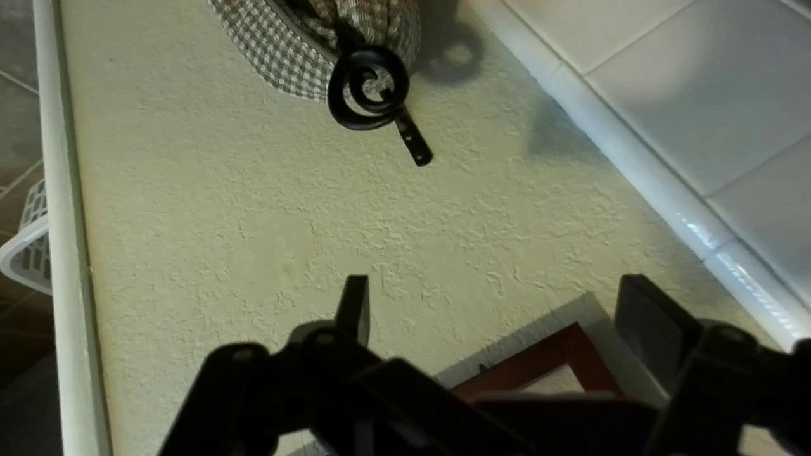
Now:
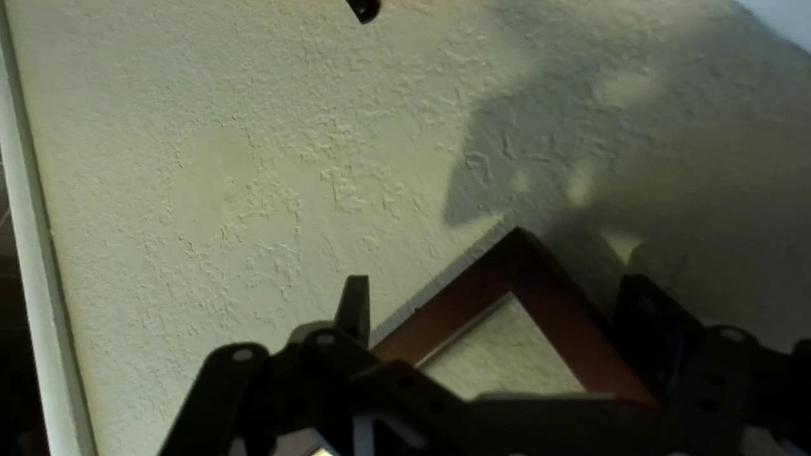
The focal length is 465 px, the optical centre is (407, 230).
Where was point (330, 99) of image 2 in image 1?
[386, 212]
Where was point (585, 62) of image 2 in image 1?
[570, 229]
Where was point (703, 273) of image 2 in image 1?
[633, 374]
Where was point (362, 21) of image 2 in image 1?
[418, 164]
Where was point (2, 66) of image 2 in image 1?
[60, 113]
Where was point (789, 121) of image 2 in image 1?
[683, 290]
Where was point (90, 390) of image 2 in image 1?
[115, 417]
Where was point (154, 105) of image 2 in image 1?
[222, 182]
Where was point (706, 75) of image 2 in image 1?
[641, 254]
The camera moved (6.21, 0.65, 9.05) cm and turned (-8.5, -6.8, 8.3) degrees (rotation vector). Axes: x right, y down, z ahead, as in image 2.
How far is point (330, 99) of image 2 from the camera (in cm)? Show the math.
In image 1: (386, 212)
Lens distortion: small
Without the rotation = (386, 212) rotated by (8.5, 6.8, -8.3) degrees = (434, 141)
Disparity in x = 434 - 330 = 104 px
Pixels from centre = 434 - 407 = 27 px
Depth = (focal length × move right - pixels from centre × move ahead) / disparity = (465 × 6.21 - 27 × 9.05) / 104 = (2887.65 - 244.35) / 104 = 2643.3 / 104 = 25.4 cm
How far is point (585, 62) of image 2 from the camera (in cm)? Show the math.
In image 1: (570, 229)
Lens distortion: small
Without the rotation = (570, 229) rotated by (8.5, 6.8, -8.3) degrees = (631, 128)
Disparity in y = 128 - 62 = 66 px
Pixels from centre = 128 - 230 = -102 px
Depth = (focal length × move down - pixels from centre × move ahead) / disparity = (465 × 0.65 - (-102) × 9.05) / 66 = (302.25 - (-923.1)) / 66 = 1225.35 / 66 = 18.6 cm
